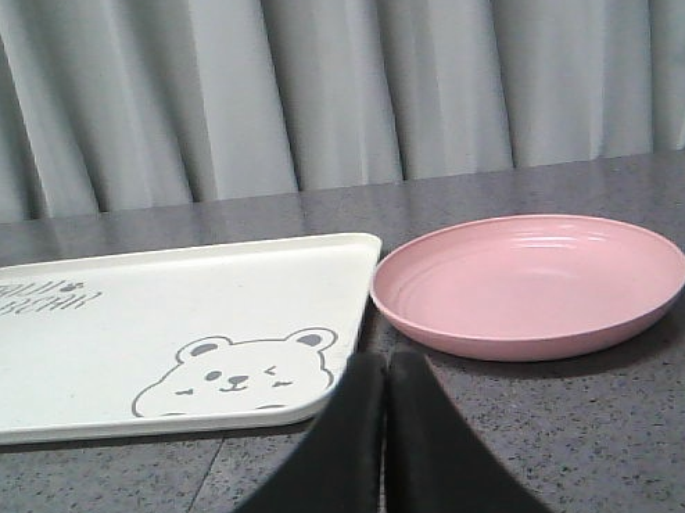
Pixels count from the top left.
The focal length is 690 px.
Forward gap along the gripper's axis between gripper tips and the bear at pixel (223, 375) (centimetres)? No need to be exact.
25 cm
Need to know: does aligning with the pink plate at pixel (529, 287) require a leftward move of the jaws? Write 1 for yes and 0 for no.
0
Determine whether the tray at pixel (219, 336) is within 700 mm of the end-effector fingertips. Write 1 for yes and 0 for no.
1
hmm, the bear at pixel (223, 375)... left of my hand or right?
left
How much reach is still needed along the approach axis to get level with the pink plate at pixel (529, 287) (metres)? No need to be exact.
0.32 m
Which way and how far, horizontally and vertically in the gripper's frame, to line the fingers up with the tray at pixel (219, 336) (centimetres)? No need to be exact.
left by 11 cm; down by 16 cm
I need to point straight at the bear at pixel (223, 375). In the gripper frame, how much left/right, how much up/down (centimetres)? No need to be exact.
left by 10 cm; down by 16 cm
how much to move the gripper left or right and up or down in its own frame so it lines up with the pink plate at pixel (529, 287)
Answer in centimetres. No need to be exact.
right by 10 cm; down by 13 cm
